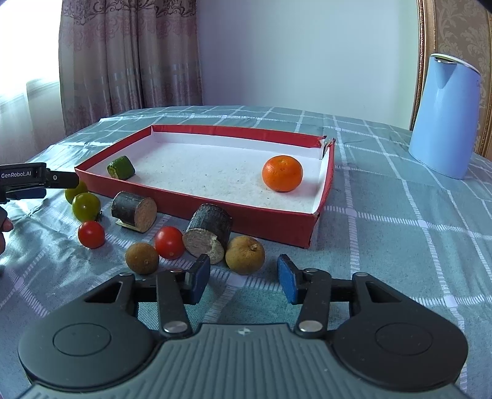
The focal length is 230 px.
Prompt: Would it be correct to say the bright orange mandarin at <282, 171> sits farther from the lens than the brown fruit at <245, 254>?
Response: yes

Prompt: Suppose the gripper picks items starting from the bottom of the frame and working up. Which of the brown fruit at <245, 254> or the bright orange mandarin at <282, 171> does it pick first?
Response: the brown fruit

